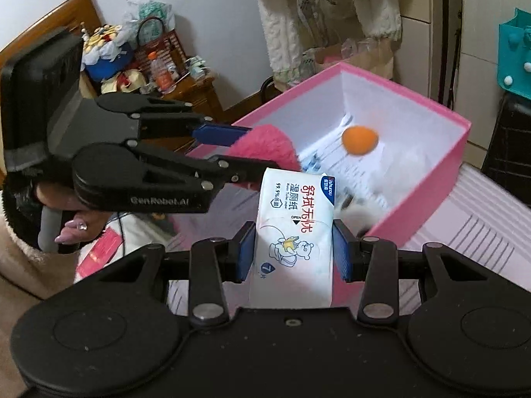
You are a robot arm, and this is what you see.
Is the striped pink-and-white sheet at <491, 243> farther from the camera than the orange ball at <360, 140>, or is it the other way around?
The orange ball
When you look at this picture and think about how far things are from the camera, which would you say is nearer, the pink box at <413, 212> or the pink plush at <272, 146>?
The pink plush
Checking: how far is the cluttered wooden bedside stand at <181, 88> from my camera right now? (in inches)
Roughly 39 in
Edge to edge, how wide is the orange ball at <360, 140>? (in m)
Roughly 0.05 m
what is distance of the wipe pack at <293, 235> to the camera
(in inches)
Roughly 6 in
